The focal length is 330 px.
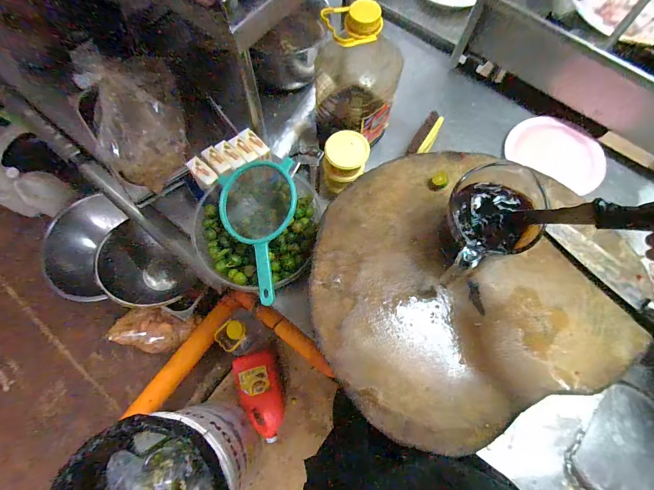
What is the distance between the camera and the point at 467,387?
1.386 ft

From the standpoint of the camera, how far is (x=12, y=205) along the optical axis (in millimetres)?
1323

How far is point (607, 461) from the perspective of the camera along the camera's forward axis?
0.697 meters

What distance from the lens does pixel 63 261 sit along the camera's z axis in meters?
1.236

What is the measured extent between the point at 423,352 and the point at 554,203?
1.054ft

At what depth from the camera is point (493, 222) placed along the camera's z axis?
425 mm

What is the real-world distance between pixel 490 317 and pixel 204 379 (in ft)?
3.352

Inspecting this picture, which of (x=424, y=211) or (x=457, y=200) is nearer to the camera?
(x=457, y=200)

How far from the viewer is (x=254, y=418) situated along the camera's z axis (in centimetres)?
107.1

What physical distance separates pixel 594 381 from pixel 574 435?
248mm

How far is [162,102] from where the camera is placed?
0.693 m

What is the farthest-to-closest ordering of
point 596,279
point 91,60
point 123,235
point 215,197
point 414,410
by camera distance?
1. point 123,235
2. point 91,60
3. point 215,197
4. point 596,279
5. point 414,410

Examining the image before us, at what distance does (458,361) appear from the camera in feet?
1.423

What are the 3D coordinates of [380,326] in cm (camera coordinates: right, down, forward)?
(7.6, 11.5, 45.6)

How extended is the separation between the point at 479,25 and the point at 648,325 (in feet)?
2.214

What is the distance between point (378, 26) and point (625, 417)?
96.0cm

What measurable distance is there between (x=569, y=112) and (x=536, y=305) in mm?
597

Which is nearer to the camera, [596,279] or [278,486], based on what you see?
[596,279]

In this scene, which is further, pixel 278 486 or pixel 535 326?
pixel 278 486

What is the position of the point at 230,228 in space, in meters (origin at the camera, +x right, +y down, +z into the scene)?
(-0.169, -0.028, 0.575)

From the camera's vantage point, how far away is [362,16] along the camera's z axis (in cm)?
51.2

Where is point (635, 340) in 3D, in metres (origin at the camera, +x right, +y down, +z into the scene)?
(0.407, 0.127, 0.433)

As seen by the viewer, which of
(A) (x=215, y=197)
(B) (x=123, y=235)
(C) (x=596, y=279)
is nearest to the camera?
(C) (x=596, y=279)
